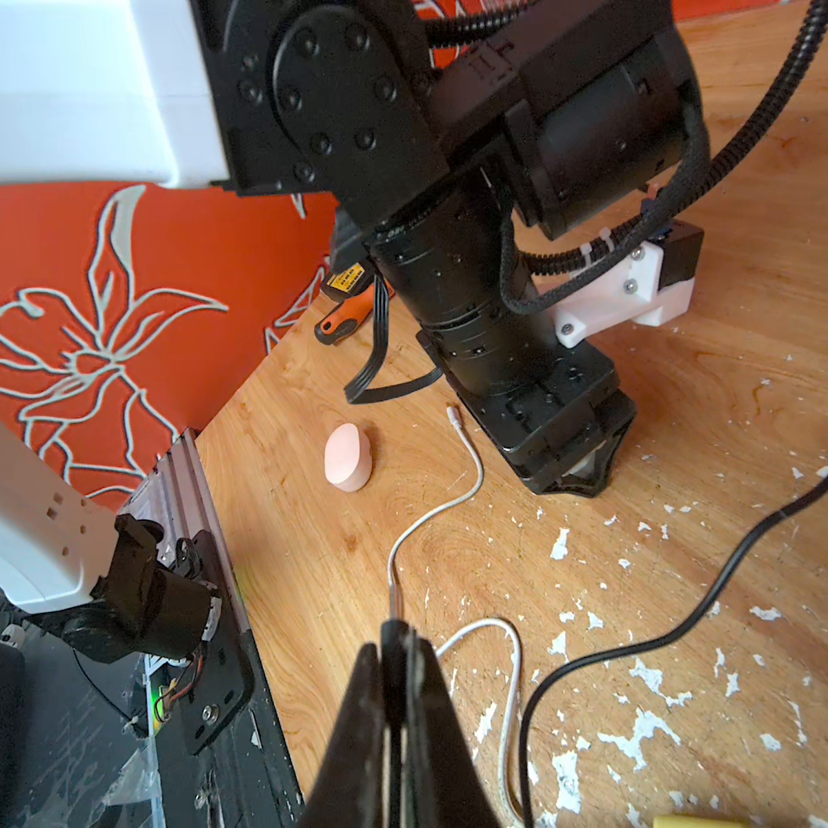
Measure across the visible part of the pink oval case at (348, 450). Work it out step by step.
Real size ~ 6.0 cm
Opposite edges: (348, 423), (348, 492)
Size in pixels = 492 - 423 = 69 px
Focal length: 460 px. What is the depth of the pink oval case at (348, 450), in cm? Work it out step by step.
Depth = focal length * real size / size in pixels = 460 * 6.0 / 69 = 40.0 cm
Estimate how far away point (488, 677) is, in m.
0.276
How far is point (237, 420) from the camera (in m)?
0.616
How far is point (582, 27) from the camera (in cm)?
15.3
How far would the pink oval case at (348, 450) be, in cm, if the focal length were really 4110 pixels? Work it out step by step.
Depth = focal length * real size / size in pixels = 4110 * 6.0 / 69 = 357.4 cm
